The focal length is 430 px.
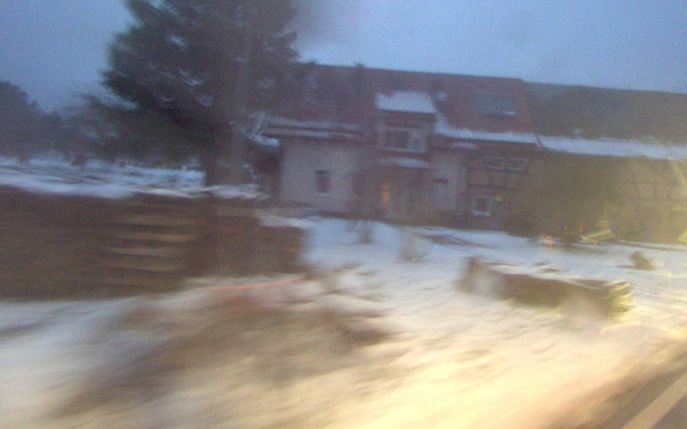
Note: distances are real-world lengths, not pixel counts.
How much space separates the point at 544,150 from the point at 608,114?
18.9 feet

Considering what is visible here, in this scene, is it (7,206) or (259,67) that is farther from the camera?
(7,206)

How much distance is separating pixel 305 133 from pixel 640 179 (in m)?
18.0

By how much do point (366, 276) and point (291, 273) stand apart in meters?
1.47

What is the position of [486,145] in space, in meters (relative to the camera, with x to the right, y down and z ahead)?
(7.56, -3.51, 22.47)

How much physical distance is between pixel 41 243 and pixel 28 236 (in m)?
0.19

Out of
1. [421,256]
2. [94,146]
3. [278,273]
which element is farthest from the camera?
[94,146]

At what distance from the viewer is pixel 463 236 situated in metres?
16.4

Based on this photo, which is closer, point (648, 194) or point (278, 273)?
point (278, 273)

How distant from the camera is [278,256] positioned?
8.69 meters

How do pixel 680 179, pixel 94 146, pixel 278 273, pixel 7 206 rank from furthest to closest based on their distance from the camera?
pixel 680 179, pixel 94 146, pixel 278 273, pixel 7 206

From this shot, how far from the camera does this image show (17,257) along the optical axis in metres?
6.78

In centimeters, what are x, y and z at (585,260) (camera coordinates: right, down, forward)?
(613, 113, 1072)

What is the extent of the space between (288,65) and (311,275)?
238 inches

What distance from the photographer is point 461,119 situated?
24117 millimetres

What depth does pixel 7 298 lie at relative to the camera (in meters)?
6.54

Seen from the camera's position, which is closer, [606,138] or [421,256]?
[421,256]

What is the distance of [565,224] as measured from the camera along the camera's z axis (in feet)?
45.6

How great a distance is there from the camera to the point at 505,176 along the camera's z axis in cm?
2285

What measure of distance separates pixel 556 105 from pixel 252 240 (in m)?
23.3

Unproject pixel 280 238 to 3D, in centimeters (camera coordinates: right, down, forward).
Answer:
(-126, 47, 879)

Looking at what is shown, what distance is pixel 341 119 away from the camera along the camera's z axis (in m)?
24.1

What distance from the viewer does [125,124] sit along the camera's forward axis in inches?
875
